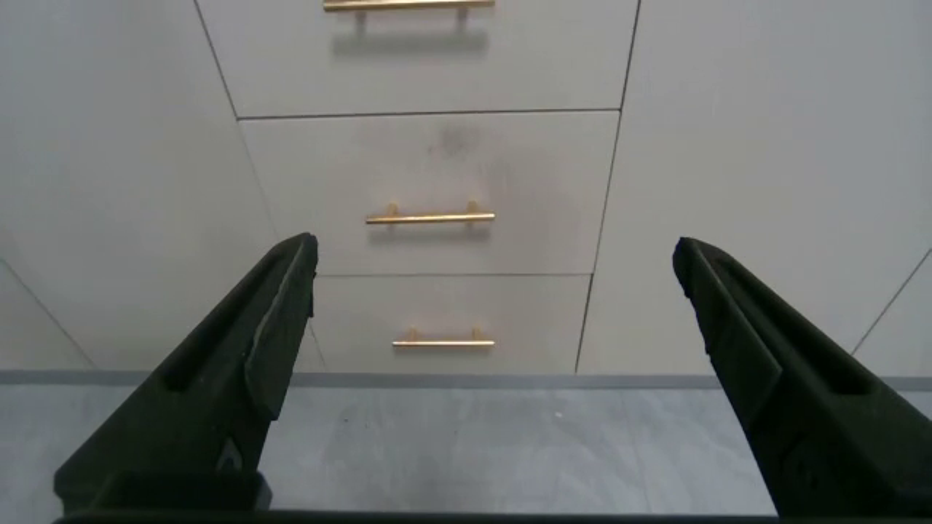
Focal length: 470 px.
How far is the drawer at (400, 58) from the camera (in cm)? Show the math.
Physical span ≈ 40.8 cm
Opposite edges: (219, 58), (626, 58)
Apparent span = 626 − 219 = 407 px
Distance from the camera = focal length × physical span / apparent span = 470 × 40.8 / 407 = 47.1 cm
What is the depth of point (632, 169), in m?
0.552
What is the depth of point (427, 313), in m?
0.726
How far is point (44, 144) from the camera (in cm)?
54.1
